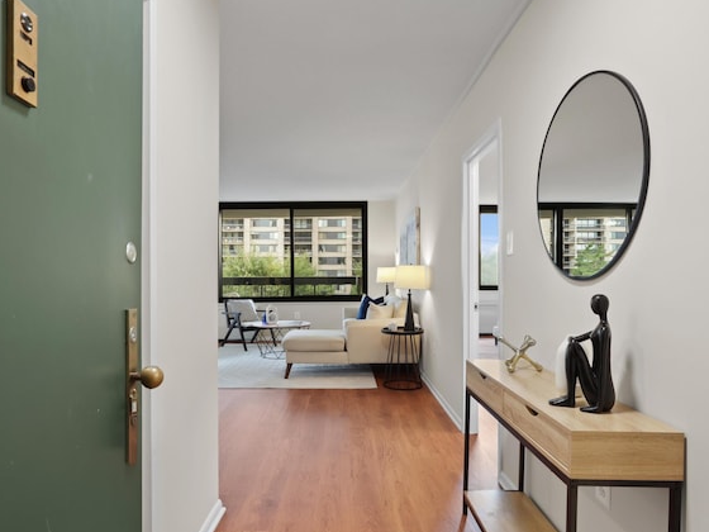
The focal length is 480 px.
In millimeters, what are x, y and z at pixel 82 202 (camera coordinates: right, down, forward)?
(-451, -106, 801)

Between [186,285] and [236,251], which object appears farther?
[236,251]

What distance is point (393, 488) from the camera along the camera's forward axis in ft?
8.58

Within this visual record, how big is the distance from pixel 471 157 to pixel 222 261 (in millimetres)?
6264

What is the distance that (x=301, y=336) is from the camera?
565cm

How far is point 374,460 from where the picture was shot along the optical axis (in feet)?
9.90

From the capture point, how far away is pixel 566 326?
197cm

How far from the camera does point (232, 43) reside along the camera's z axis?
2.83 metres

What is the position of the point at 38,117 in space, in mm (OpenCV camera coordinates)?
(-454, -213, 694)

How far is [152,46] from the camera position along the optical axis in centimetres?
154

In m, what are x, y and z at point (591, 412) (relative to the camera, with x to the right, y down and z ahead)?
(0.72, 0.45, 1.47)

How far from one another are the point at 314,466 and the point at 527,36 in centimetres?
265

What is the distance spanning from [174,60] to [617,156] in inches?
62.5

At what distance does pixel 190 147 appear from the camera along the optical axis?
1.94m

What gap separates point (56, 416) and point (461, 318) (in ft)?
10.7

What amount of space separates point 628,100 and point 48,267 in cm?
167

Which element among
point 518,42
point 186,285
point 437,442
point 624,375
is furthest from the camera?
point 437,442

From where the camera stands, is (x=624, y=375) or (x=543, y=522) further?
(x=543, y=522)

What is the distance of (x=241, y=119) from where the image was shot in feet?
13.7

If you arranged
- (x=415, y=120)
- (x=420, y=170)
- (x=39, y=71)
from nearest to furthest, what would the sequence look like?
1. (x=39, y=71)
2. (x=415, y=120)
3. (x=420, y=170)

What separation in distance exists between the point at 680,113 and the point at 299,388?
429 centimetres

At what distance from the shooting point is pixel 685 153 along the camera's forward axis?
1.30 metres

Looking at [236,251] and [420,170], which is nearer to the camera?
[420,170]
